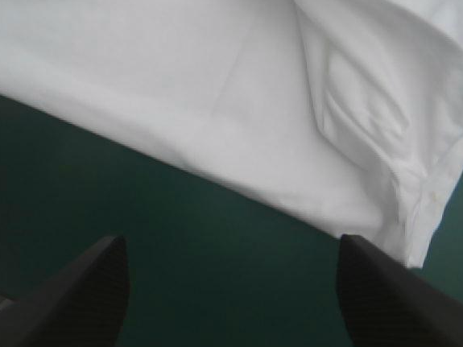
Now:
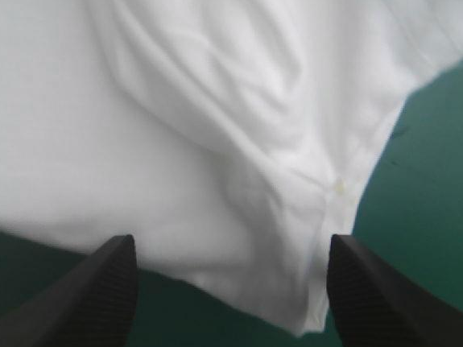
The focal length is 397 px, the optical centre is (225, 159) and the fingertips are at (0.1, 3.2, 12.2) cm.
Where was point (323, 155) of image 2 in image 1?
[421, 164]
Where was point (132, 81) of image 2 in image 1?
[329, 130]
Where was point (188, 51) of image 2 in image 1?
[359, 117]
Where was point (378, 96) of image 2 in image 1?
[445, 136]
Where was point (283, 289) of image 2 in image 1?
[398, 232]
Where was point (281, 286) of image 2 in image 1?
[397, 229]
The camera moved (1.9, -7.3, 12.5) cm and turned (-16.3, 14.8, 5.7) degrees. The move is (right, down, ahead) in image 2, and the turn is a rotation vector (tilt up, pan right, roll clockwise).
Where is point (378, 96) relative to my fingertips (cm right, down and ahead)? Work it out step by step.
In image 1: (445, 136)
Lens distortion: small
Corrected for the turn = (445, 136) rotated by (16.3, -14.8, -5.7) degrees = (326, 9)
Shift in y = 9 - 96 = -87 px
Pixels from centre = 9 - 159 = -150 px
Depth = (focal length * move down - pixels from centre * move ahead) / shift = (397 * (-7.3) - (-150) * 12.5) / (-87) = (-2898.1 - (-1875)) / (-87) = -1023.1 / (-87) = 11.8 cm
Right of the camera = (x - centre x) * depth / focal length = (378 - 225) * 11.8 / 397 = 4.5 cm
Down from the camera = (y - centre y) * depth / focal length = (96 - 159) * 11.8 / 397 = -1.9 cm
From the fingertips = (right, down, depth) - fingertips = (4.5, -1.9, 11.8) - (0.1, 3.2, 12.2) = (4.4, -5.1, -0.4) cm
Between the fingers? no
